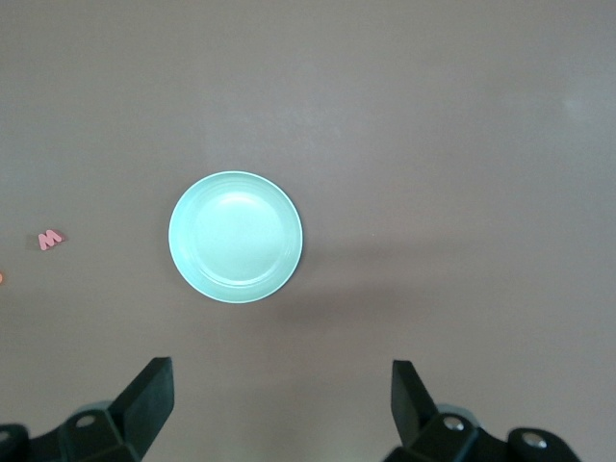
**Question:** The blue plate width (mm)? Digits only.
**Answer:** 197

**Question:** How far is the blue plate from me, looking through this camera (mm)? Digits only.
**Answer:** 572

